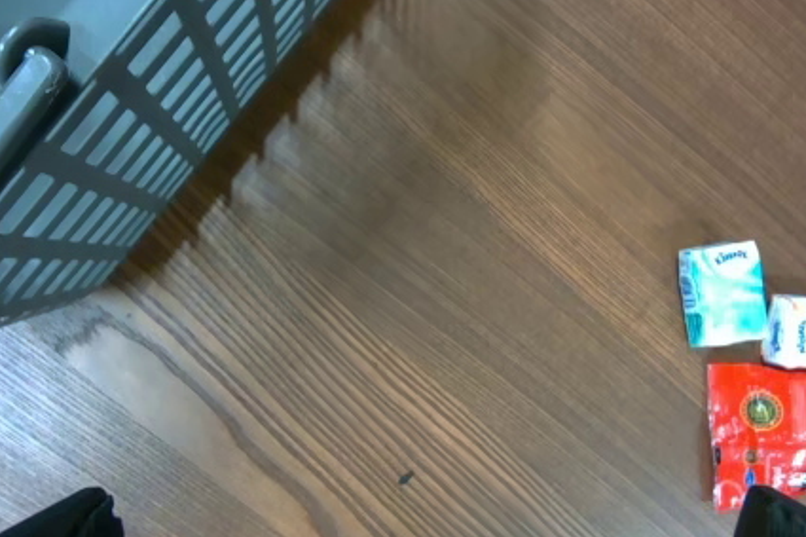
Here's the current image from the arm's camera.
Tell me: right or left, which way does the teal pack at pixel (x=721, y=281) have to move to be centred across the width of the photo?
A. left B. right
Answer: A. left
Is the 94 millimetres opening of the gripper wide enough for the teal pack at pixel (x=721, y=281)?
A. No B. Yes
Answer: B. Yes
